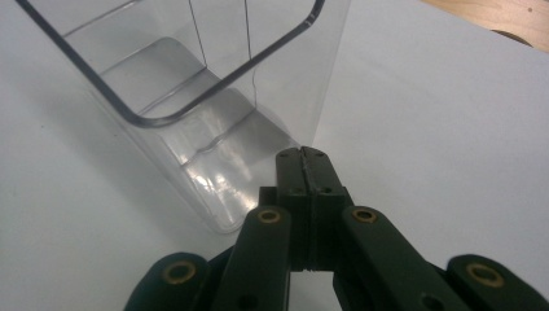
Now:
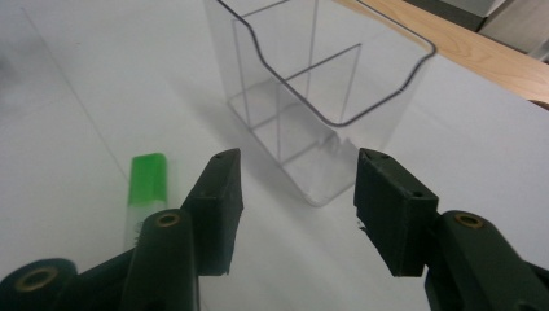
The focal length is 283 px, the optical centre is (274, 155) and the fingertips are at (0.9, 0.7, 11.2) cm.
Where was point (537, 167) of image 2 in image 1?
[510, 115]
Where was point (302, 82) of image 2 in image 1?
[192, 36]
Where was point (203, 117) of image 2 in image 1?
[52, 114]
